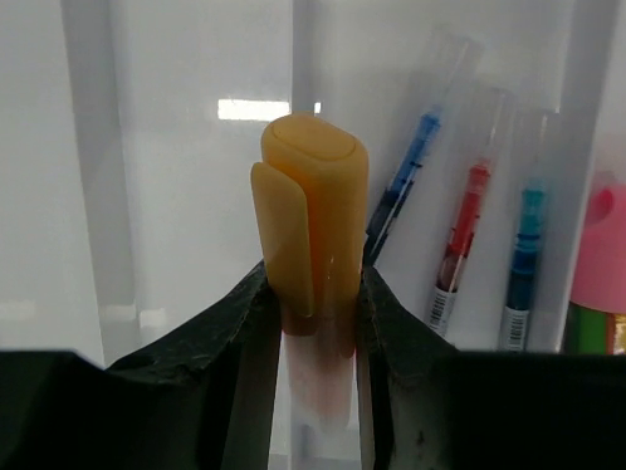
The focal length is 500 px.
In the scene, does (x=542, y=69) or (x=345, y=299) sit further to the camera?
(x=542, y=69)

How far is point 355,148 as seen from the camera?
102 mm

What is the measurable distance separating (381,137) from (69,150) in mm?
137

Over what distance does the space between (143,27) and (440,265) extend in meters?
0.16

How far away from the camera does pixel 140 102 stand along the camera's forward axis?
21.0 centimetres

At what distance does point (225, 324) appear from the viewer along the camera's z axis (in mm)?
95

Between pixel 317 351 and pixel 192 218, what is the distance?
112 mm

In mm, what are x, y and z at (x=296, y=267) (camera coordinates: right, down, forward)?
(-4, 7, 114)

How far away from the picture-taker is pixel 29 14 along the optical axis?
205mm

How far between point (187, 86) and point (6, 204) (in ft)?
0.35

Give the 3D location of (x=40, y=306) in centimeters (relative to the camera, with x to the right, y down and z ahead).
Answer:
(-13.4, 3.5, 25.0)

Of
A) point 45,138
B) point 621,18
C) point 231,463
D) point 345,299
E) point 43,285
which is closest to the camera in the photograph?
point 231,463

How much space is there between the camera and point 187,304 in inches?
9.41

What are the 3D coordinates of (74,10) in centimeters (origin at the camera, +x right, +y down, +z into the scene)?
(-9.7, -9.1, 20.1)

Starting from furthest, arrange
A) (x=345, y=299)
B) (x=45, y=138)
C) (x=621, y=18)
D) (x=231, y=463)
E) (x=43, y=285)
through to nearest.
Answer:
(x=43, y=285)
(x=45, y=138)
(x=621, y=18)
(x=345, y=299)
(x=231, y=463)

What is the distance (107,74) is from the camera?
0.682 feet

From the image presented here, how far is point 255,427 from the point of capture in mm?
103

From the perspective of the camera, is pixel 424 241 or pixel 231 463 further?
pixel 424 241

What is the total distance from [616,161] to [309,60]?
0.427 ft

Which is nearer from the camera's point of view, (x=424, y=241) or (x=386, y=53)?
(x=386, y=53)

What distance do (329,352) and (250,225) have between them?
99mm

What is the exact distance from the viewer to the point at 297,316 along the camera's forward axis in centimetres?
12.6

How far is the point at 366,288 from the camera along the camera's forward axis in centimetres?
11.8
